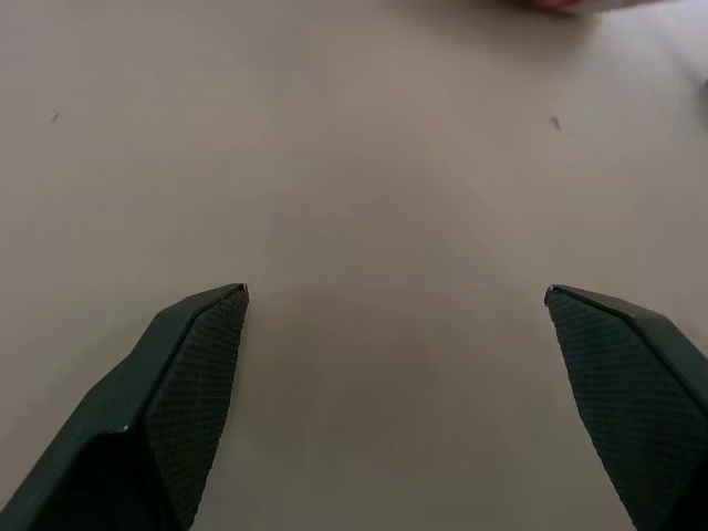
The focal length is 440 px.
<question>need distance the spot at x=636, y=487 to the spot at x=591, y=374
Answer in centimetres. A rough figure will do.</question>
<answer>The distance is about 2 cm.</answer>
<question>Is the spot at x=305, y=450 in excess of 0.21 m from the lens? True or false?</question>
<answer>false</answer>
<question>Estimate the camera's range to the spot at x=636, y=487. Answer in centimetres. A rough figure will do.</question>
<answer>I'd say 7 cm.</answer>
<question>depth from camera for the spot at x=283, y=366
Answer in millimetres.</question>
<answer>Close to 97 mm.</answer>
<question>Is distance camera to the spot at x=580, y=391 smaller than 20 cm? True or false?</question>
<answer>true</answer>
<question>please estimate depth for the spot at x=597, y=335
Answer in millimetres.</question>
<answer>81 mm or so.</answer>
